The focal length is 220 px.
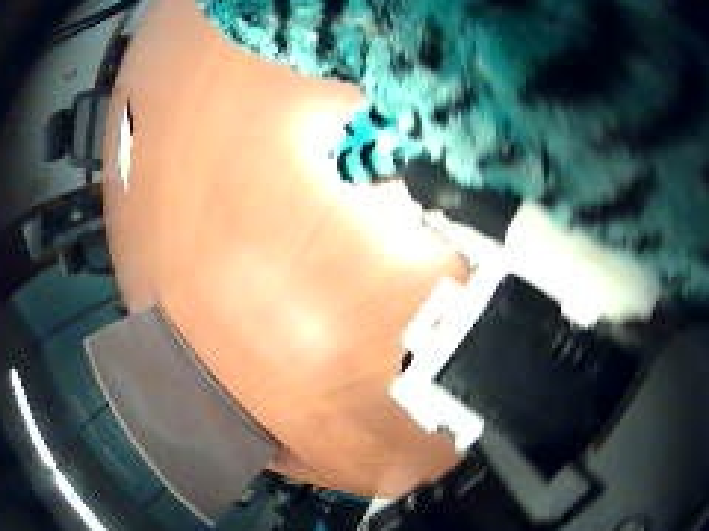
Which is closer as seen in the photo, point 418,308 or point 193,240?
point 418,308

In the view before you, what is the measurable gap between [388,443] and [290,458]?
27.0 cm

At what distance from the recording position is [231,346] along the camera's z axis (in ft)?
0.652

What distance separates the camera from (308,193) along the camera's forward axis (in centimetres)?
9.6

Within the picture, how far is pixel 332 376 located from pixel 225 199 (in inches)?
5.15

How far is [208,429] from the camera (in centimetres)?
23.0

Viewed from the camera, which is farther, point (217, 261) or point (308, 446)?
point (308, 446)

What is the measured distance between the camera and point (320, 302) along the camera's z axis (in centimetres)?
11.4

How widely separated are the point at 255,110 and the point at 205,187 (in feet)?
0.237

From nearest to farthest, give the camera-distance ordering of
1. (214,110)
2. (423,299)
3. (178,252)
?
1. (423,299)
2. (214,110)
3. (178,252)

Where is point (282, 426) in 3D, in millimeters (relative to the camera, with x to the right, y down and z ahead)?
(-92, 191, 223)

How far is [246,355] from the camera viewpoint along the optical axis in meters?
0.187

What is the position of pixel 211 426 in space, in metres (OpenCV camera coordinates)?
(-0.208, 0.221, 0.235)

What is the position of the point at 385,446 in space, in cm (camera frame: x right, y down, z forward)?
(2.0, 14.0, 13.8)

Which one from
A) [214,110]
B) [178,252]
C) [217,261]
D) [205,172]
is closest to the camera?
[214,110]

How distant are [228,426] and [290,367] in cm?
22.6

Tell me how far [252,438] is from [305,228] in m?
0.329

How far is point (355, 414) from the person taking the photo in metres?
0.137

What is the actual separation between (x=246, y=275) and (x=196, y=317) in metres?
0.154

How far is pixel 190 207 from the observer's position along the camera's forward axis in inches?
6.20

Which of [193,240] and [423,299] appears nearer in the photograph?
[423,299]

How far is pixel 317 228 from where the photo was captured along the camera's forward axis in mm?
100

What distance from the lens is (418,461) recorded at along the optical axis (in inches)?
5.04
